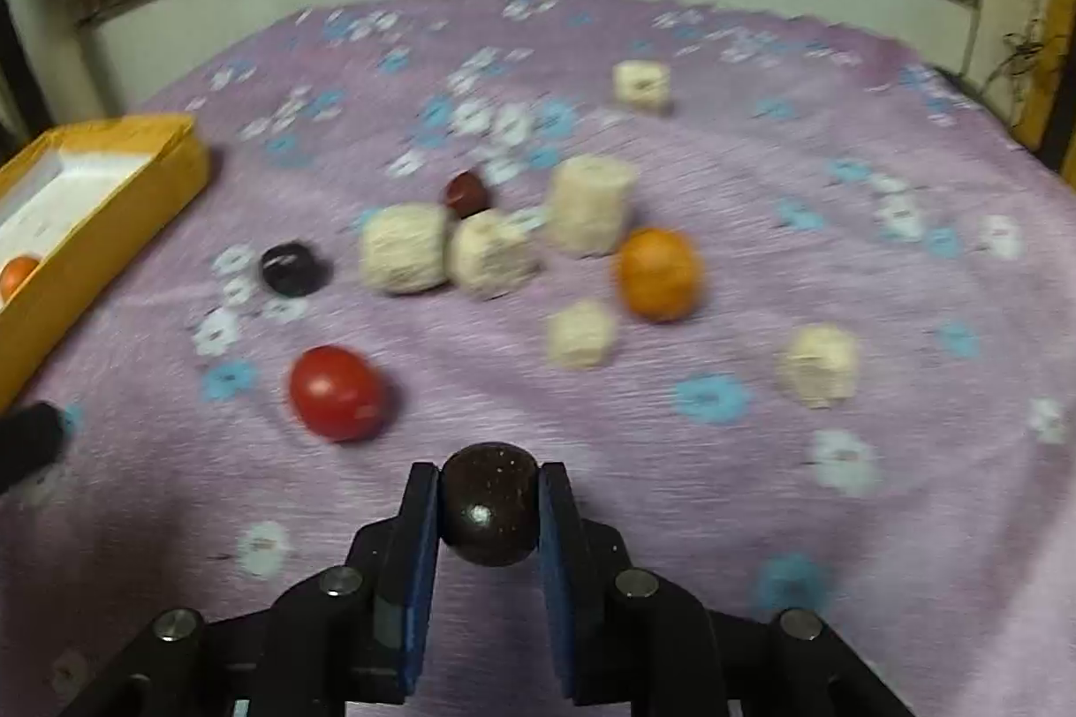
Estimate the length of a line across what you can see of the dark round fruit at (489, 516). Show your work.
Real span ~ 2.7 cm
Edges: (489, 442), (489, 566)
Span in the image = 566 - 442 = 124 px
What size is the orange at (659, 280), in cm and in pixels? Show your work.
Real span ~ 3.2 cm
Edges: (659, 227), (659, 323)
Span in the image = 323 - 227 = 96 px
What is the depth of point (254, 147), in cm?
32.3
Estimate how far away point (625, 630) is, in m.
0.069
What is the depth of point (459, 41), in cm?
42.9
